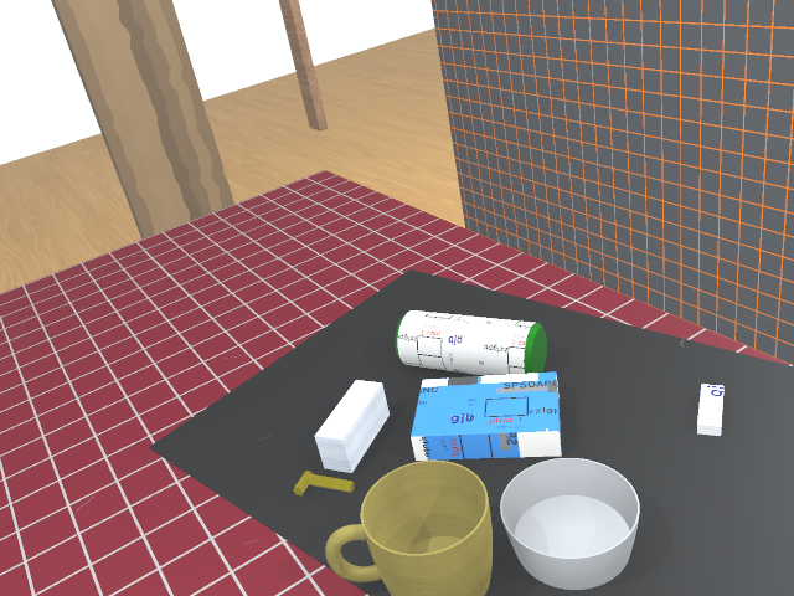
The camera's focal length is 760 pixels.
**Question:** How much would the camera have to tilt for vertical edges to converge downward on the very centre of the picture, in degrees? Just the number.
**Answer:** 61

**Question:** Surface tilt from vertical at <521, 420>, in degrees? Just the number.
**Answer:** 90

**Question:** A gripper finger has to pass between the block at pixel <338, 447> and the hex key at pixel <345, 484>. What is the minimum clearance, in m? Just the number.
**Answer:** 0.012

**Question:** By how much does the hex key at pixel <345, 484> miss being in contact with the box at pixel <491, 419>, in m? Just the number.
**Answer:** 0.054

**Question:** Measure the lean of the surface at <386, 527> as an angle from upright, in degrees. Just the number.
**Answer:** 6

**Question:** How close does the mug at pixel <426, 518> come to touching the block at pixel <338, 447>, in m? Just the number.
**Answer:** 0.092

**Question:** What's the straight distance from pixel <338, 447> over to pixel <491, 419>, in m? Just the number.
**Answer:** 0.125

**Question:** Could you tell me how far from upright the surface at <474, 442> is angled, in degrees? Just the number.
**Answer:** 0

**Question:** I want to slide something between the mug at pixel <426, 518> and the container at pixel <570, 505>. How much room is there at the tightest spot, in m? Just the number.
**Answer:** 0.008

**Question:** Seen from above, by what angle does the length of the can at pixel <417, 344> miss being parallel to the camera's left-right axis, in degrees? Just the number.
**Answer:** 27

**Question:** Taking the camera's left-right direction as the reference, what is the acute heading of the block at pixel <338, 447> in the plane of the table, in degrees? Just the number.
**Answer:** 66

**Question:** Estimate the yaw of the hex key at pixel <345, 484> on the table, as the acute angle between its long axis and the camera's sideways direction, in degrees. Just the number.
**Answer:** 23

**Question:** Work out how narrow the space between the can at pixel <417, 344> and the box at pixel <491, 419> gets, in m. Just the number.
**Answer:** 0.006

